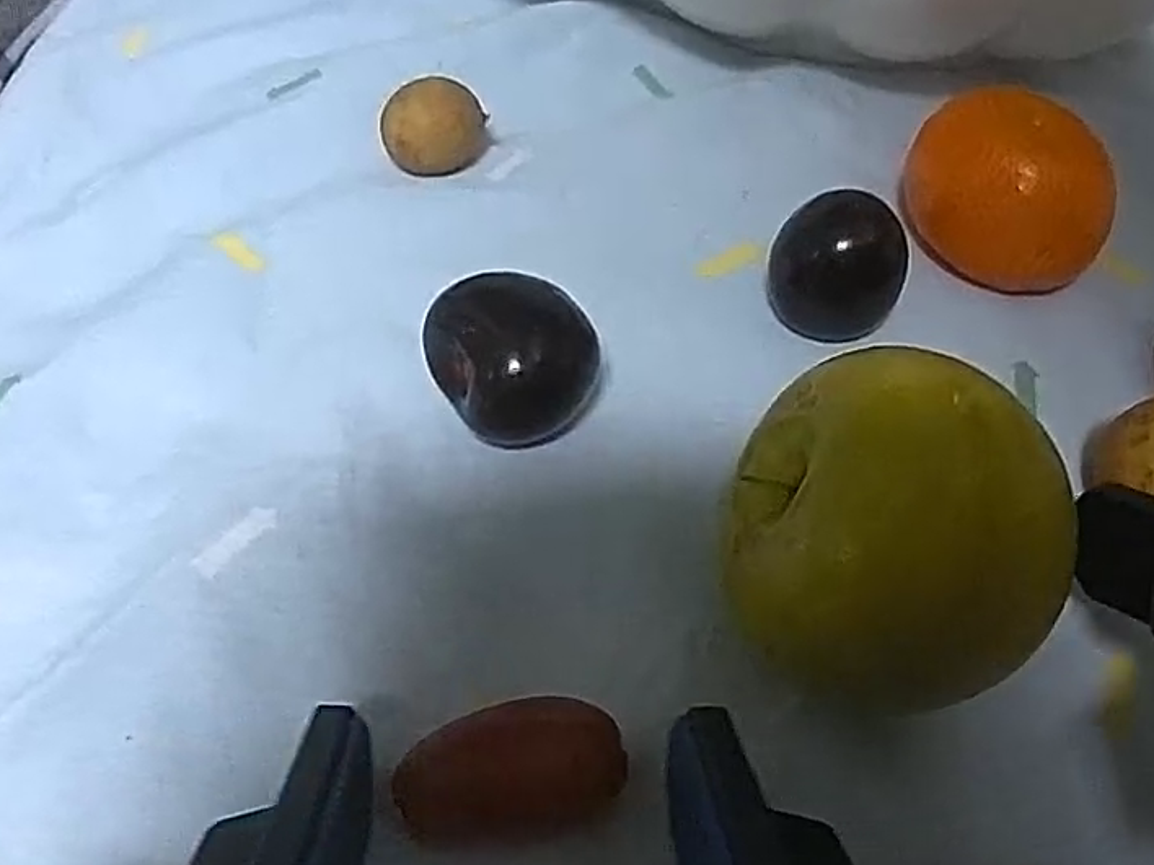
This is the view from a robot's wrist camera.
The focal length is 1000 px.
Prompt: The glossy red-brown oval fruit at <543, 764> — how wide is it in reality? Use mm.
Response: 17 mm or so.

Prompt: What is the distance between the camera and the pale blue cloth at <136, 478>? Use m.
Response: Close to 0.159 m.

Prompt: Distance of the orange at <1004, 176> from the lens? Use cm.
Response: It's 17.1 cm away.

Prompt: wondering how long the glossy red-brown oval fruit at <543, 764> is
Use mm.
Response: I'd put the glossy red-brown oval fruit at <543, 764> at 29 mm.

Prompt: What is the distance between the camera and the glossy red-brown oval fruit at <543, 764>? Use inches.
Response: Maybe 4.6 in.

